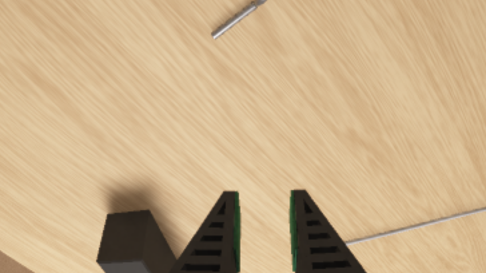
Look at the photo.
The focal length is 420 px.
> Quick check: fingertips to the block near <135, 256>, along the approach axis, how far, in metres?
About 0.055m along the axis.
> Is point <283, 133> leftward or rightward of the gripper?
Right, that's it.
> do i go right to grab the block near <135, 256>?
No
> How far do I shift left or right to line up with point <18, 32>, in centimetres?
Roughly 13.8cm to the left.
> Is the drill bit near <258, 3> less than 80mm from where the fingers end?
No
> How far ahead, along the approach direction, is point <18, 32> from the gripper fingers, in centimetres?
Roughly 10.8cm ahead of the tips.
